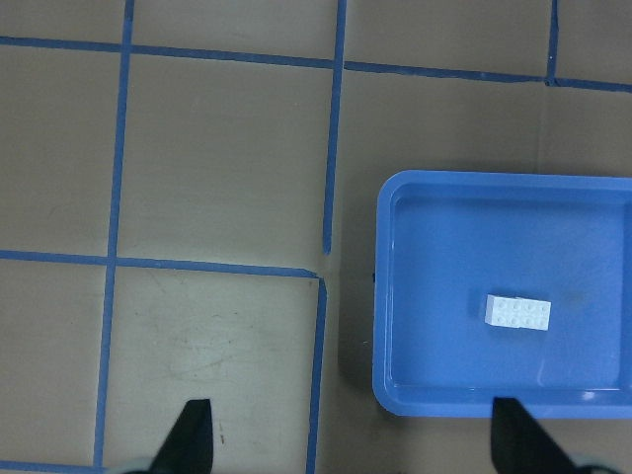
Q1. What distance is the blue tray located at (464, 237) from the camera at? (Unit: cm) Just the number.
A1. 52.8

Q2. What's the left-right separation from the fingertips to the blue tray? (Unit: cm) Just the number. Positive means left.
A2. -15.3

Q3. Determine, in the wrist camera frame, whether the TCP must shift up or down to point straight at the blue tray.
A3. up

